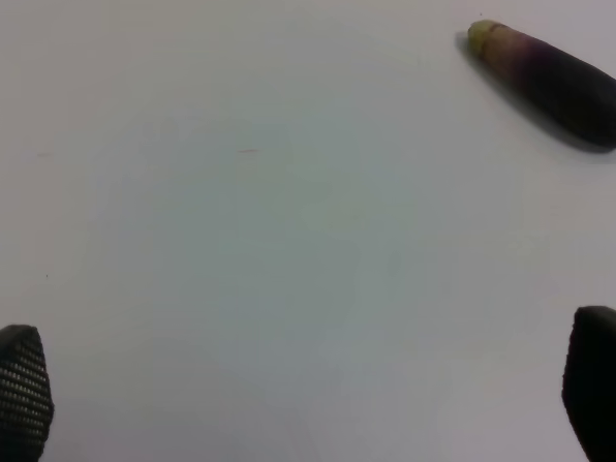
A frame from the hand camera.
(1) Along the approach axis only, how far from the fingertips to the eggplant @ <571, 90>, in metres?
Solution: 0.346
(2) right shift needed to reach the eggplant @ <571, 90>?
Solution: yes
